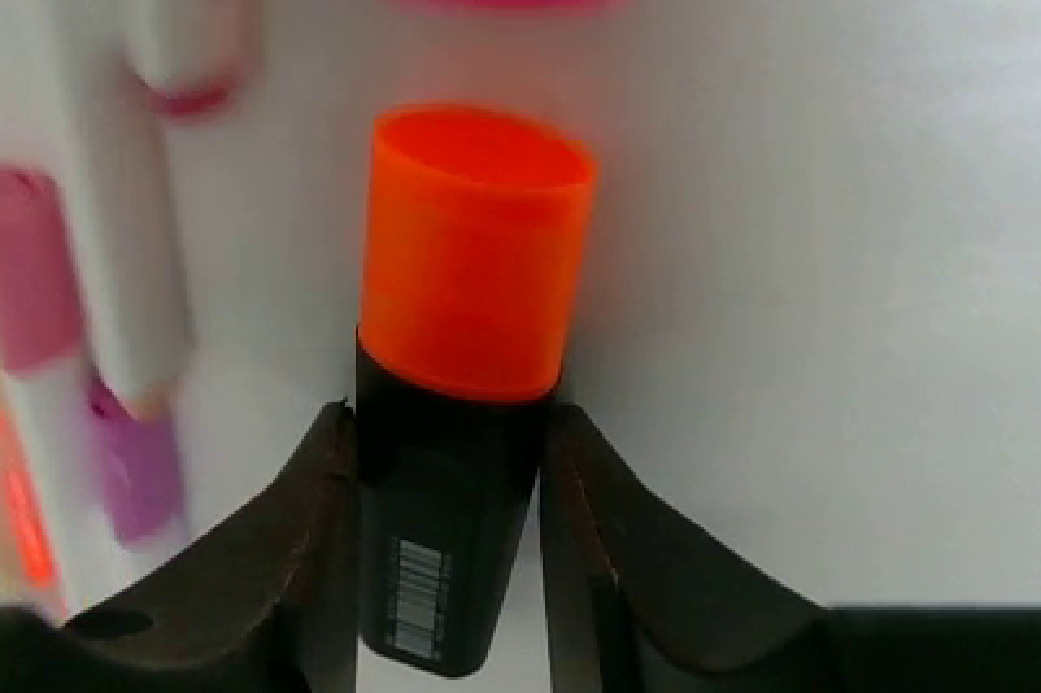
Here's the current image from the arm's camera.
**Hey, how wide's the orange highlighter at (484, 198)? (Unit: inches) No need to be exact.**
About 1 in

